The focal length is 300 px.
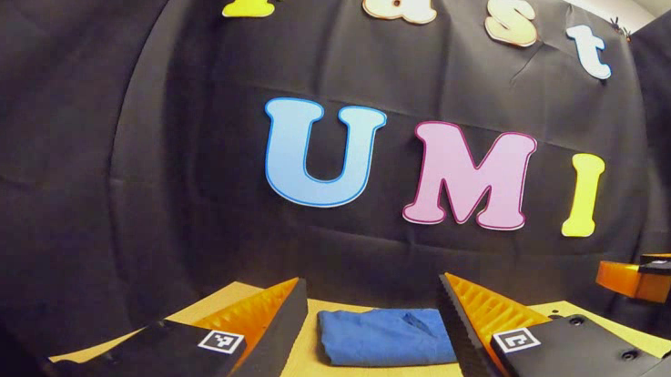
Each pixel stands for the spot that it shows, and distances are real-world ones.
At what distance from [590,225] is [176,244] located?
5.389ft

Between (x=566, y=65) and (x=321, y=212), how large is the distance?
1221 mm

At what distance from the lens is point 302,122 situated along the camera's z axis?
88.6cm

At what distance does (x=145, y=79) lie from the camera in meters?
0.795

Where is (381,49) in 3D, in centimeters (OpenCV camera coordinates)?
(15.0, -53.3, 87.6)

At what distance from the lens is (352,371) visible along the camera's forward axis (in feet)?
1.693

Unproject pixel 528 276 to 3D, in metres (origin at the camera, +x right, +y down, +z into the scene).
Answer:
(0.727, 0.422, 0.910)

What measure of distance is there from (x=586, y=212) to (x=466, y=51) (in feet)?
2.994

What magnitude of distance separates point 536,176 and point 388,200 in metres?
0.570

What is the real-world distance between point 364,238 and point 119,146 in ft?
2.906

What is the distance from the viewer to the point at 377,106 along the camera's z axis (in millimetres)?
886

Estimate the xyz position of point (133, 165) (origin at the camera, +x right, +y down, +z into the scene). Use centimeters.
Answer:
(-68.5, -5.9, 81.0)

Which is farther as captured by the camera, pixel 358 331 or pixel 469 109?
pixel 469 109

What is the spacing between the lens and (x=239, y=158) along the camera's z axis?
914 mm

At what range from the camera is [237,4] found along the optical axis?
0.857 metres

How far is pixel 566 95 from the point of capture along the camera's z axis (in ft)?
2.804

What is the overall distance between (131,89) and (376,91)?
857 mm

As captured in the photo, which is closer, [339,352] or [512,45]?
[339,352]

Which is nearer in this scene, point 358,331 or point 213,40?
point 358,331

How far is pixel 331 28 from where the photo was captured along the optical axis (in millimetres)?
874

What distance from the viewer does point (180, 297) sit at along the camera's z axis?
946mm
